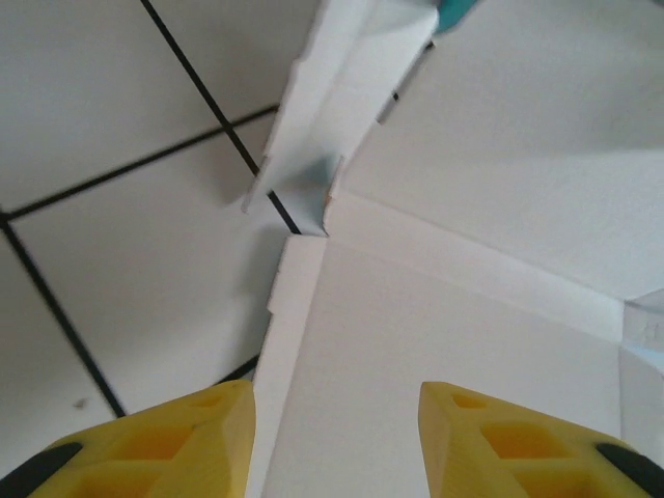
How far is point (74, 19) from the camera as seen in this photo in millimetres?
187

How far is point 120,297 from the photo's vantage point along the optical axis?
163mm

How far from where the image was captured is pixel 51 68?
17.8 centimetres

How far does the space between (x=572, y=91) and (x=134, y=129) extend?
0.18m

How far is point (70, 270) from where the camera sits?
6.27 inches

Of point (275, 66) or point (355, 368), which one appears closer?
point (355, 368)

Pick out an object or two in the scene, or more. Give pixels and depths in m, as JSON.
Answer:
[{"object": "white card", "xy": [467, 342], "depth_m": 0.210}]

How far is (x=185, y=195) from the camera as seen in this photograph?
0.18 m

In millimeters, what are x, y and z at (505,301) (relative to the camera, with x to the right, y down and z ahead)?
(97, 28, 225)

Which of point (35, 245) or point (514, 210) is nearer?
point (35, 245)

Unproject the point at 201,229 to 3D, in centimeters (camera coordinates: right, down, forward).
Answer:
(-5.7, -0.9, 18.1)

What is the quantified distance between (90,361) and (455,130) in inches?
6.64

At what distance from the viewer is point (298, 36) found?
0.745ft

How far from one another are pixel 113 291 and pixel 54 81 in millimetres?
97

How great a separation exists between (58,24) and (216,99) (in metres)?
0.07

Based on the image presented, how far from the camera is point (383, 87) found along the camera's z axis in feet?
0.48

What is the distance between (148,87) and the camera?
7.49 inches

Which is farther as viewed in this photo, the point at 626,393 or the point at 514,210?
the point at 626,393
